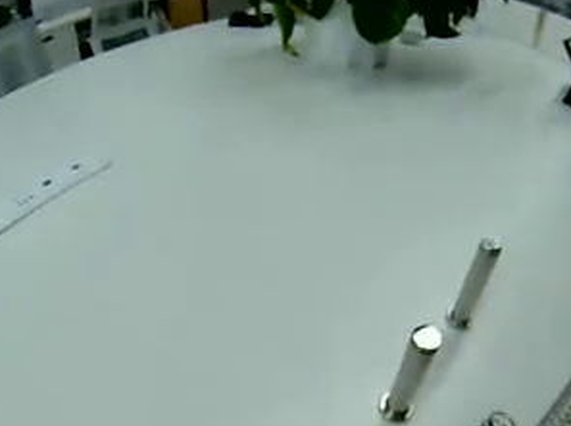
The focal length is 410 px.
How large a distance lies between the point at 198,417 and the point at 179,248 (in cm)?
12.8

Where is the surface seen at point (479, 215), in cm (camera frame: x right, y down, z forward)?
(15.6, -0.4, 30.7)

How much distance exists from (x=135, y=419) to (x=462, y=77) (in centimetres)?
70.2

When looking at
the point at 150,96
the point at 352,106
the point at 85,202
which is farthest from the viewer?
the point at 150,96

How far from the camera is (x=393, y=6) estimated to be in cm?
49.0

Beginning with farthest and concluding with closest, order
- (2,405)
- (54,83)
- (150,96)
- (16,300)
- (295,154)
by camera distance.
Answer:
(54,83)
(150,96)
(295,154)
(16,300)
(2,405)

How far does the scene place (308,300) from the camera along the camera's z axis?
235 millimetres

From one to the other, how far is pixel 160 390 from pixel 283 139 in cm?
28.3

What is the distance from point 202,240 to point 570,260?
28.1 centimetres

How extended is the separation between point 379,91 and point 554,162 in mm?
246

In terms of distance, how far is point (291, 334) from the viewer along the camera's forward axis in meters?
0.214

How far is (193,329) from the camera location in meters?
0.218

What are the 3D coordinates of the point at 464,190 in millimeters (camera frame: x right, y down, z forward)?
(155, -26, 337)

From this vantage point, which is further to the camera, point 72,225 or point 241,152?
point 241,152

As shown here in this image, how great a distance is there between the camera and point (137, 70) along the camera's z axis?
0.690 meters

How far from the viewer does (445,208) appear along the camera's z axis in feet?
1.026

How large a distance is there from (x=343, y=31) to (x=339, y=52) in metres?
0.039

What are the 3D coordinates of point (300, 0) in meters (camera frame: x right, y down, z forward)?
(0.020, -0.330, 0.567)

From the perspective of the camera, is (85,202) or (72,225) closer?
(72,225)

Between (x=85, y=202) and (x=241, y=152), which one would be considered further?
(x=241, y=152)

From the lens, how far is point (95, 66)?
78.3 centimetres

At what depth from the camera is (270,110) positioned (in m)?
0.474

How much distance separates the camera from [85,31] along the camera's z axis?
2307 mm
